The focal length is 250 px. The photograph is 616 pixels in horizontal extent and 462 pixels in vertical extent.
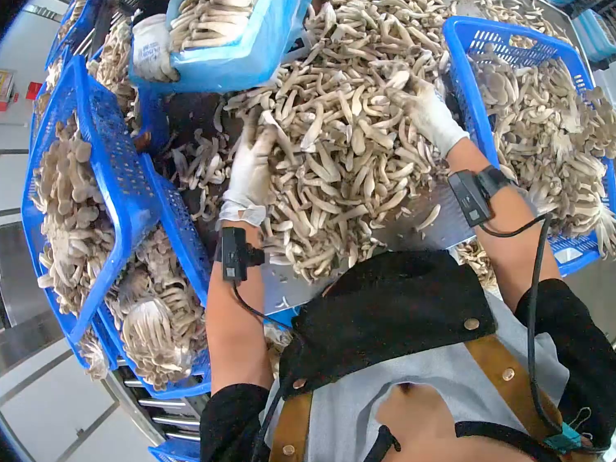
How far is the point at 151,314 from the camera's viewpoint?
1.539 feet

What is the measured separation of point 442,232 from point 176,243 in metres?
0.578

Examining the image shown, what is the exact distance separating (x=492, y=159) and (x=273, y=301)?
0.575 m

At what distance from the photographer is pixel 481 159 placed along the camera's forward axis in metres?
0.273

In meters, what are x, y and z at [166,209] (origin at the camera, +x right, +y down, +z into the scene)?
(-0.296, -0.045, 0.464)

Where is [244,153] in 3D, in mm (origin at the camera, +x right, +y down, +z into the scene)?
(-96, -114, 355)

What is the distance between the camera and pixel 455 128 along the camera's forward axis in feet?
0.949

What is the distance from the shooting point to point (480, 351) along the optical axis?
159 mm

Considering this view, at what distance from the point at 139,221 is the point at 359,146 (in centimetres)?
45.3

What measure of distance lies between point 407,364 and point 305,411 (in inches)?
4.12

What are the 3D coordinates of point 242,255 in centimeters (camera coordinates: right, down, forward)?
(-8.8, 3.3, 32.8)

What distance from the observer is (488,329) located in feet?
0.554

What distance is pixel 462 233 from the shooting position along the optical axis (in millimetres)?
511

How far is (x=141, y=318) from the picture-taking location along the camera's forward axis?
1.476ft

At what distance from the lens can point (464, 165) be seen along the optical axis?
285 millimetres

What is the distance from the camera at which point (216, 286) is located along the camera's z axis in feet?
1.087
